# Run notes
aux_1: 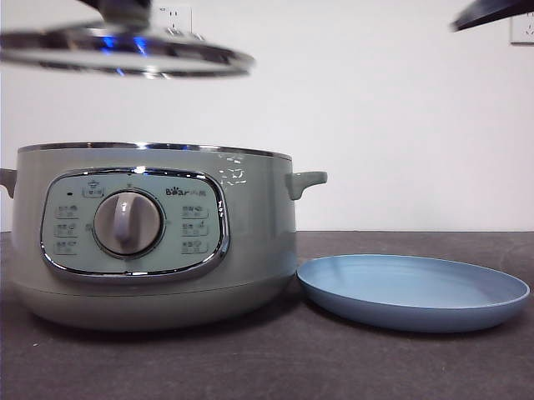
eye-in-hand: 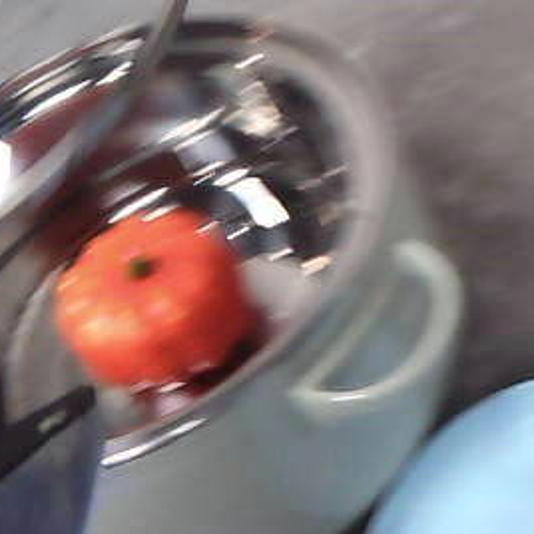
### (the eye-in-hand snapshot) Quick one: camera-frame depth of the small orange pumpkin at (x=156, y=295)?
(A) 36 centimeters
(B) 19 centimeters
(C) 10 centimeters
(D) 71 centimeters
A

